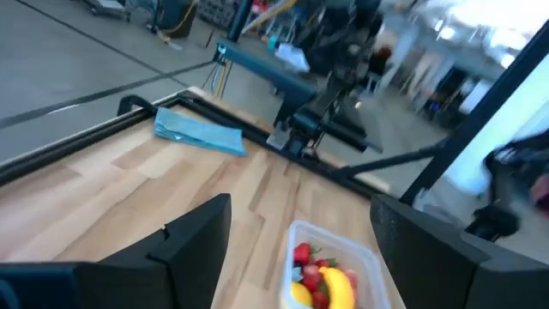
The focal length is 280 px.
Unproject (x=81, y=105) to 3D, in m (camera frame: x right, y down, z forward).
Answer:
(-1.370, -0.364, 1.923)

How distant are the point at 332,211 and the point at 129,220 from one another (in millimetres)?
403

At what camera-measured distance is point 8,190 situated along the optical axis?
363 mm

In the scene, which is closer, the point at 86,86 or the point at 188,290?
the point at 188,290

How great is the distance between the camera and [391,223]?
90 mm

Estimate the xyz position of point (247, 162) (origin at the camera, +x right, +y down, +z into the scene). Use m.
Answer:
(-0.067, 0.012, 0.636)

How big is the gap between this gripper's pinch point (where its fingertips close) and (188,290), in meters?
0.054

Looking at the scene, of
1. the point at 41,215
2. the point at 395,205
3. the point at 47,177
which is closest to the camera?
the point at 395,205

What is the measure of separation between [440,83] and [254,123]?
3.601 meters

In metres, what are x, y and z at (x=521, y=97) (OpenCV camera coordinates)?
(2.529, -0.619, 2.844)

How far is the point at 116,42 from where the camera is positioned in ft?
9.643

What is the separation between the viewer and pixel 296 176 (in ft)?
2.211

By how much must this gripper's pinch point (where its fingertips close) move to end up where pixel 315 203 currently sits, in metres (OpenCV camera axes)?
(0.075, 0.084, 0.508)

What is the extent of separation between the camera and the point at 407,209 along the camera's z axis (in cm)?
8.8

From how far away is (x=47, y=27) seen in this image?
2.599 m

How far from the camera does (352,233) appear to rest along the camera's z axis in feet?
1.922

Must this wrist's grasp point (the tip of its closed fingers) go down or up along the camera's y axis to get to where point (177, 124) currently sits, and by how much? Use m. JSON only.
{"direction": "up", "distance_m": 0.094}

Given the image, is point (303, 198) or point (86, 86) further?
point (86, 86)

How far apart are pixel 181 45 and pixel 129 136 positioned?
3597mm

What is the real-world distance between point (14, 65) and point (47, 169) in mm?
2287

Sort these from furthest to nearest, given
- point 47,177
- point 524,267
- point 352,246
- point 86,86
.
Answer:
point 86,86 → point 352,246 → point 47,177 → point 524,267

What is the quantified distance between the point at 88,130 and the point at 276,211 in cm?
37.9

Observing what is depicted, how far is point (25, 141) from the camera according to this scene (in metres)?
1.508

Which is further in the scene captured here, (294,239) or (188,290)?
(294,239)

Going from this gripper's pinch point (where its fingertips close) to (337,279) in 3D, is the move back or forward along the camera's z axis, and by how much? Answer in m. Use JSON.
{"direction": "forward", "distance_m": 0.313}

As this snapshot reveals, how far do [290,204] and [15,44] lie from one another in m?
2.830

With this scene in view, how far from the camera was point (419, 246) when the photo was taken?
76 millimetres
